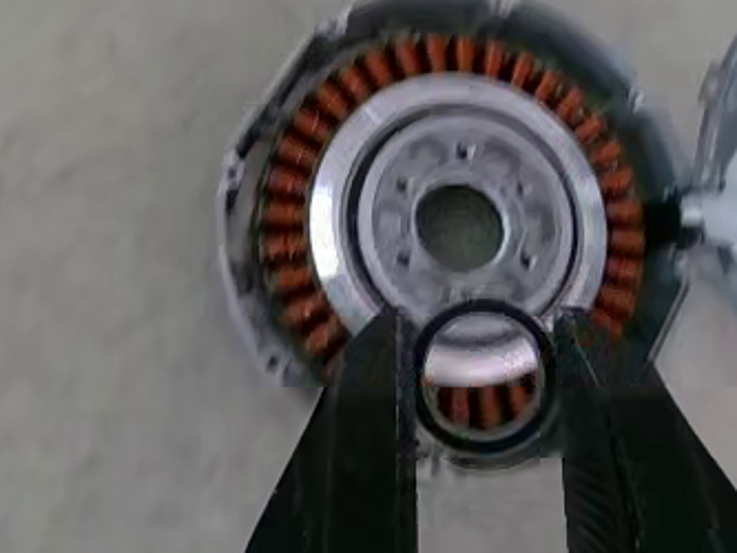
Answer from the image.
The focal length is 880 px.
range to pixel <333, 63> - 16.1 cm.
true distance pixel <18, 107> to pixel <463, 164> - 8.6 cm.
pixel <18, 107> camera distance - 16.7 cm.
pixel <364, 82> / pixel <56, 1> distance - 6.6 cm.
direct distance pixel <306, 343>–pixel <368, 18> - 6.2 cm.
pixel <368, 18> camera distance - 16.3 cm.
